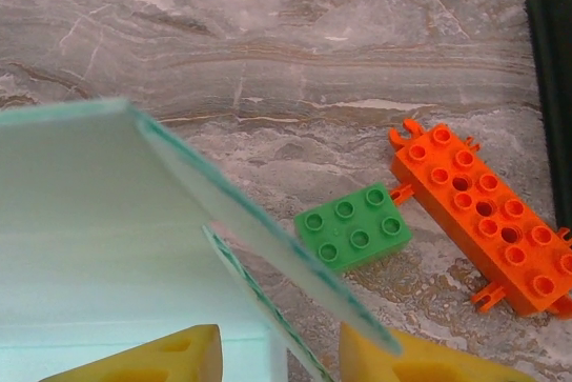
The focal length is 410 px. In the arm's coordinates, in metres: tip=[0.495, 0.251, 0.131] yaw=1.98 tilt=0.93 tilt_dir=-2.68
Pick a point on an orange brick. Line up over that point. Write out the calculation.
Orange brick: pixel (532, 267)
Going straight down, the gripper lands at: (299, 373)
Offset right in the image: about 0.106 m
Offset up in the image: about 0.039 m
Image right, in the arm's axes = (cos(yaw), sin(yaw)) = (cos(1.98), sin(1.98)) = (-0.398, 0.917)
Image up, in the arm's axes = (-sin(yaw), cos(yaw)) = (-0.917, -0.398)
Move = offset right * image right + offset up * image up = 0.106 * (-0.398, 0.917) + 0.039 * (-0.917, -0.398) = (-0.078, 0.082) m
Goal = tip + move = (0.495, 0.251) + (-0.078, 0.082) = (0.417, 0.333) m
Length of the move = sqrt((-0.078)^2 + 0.082^2) = 0.113 m
Lined up before the move (within 0.02 m)? 0.113 >= 0.02, so no
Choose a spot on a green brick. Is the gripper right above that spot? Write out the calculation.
Green brick: pixel (356, 228)
Going straight down, the gripper lands at: (299, 373)
Offset right in the image: about 0.031 m
Offset up in the image: about 0.061 m
Image right, in the arm's axes = (cos(yaw), sin(yaw)) = (cos(1.98), sin(1.98)) = (-0.398, 0.917)
Image up, in the arm's axes = (-sin(yaw), cos(yaw)) = (-0.917, -0.398)
Move = offset right * image right + offset up * image up = 0.031 * (-0.398, 0.917) + 0.061 * (-0.917, -0.398) = (-0.068, 0.004) m
Goal = tip + move = (0.495, 0.251) + (-0.068, 0.004) = (0.427, 0.255) m
Length of the move = sqrt((-0.068)^2 + 0.004^2) = 0.068 m
Lined up (within 0.02 m)? 0.068 >= 0.02, so no
